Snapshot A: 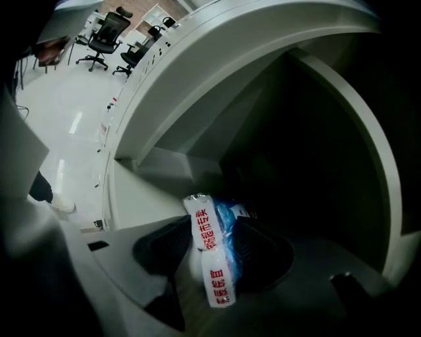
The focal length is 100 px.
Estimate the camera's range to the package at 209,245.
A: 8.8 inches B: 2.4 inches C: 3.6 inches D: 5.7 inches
C
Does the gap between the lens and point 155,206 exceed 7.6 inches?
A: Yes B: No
B
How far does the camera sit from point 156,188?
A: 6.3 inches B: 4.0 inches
B
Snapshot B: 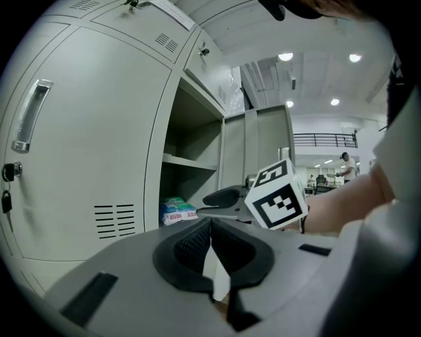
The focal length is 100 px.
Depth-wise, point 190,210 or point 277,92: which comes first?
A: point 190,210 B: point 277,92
A
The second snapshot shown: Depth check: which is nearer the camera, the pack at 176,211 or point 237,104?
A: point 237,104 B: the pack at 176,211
B
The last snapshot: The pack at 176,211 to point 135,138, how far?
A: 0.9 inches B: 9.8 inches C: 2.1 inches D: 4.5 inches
B
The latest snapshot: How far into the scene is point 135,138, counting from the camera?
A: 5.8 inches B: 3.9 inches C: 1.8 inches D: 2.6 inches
A
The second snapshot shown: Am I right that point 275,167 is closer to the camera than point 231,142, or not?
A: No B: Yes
B
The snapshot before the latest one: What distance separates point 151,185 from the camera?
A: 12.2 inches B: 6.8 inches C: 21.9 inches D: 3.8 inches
D
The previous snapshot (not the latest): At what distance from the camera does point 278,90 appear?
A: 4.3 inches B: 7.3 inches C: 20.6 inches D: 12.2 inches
A
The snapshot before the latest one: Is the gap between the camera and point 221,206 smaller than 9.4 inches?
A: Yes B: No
A
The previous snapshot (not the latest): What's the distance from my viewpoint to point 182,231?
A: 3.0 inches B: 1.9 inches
A
